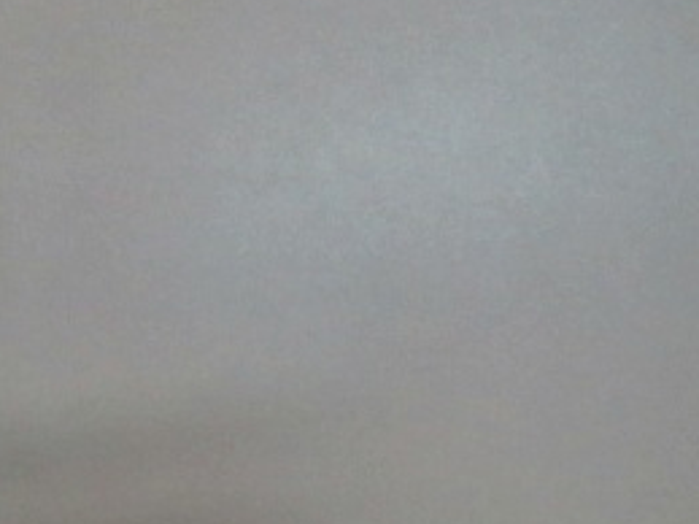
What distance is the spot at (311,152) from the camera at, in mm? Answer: 633
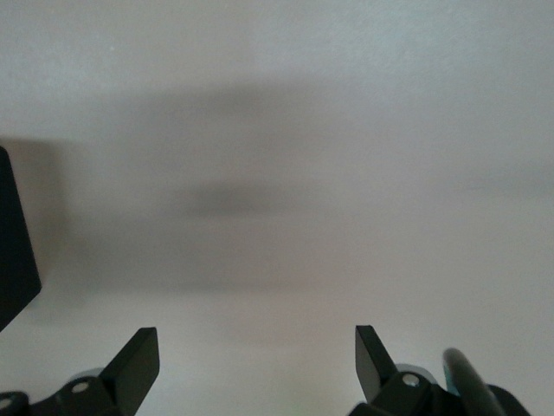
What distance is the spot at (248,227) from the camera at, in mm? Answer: 422
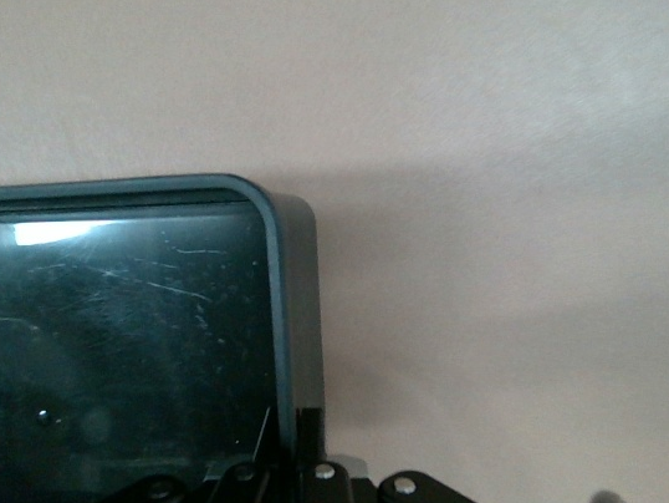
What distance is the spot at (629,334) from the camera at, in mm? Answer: 218
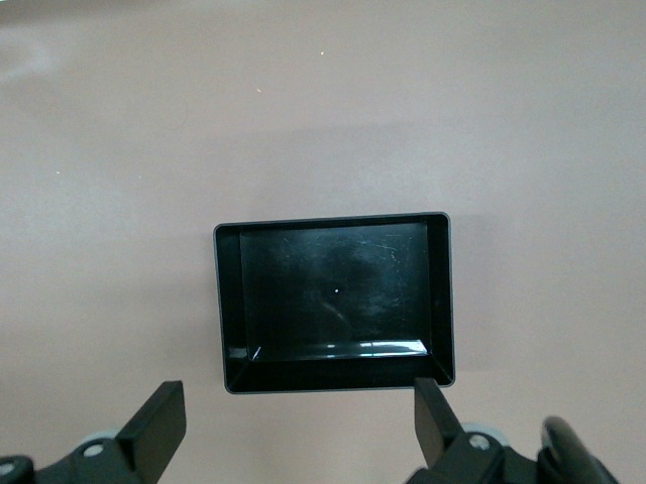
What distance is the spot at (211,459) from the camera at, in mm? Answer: 658
